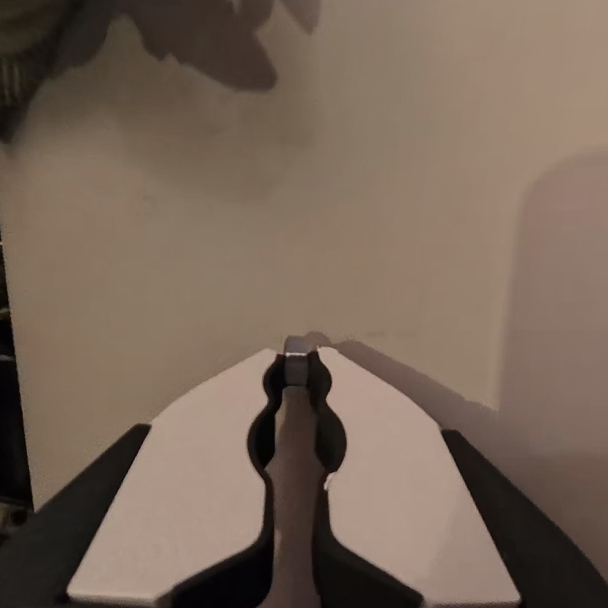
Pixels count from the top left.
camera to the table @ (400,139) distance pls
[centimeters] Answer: About 14.1 cm.
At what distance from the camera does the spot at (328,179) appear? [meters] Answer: It's 0.155 m away.
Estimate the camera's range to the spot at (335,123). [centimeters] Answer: 15.7 cm from the camera.
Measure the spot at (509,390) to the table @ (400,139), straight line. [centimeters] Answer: Close to 7.8 cm.
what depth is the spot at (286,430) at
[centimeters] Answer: I'd say 15.0 cm.
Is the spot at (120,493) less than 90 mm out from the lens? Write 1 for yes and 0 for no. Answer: 1
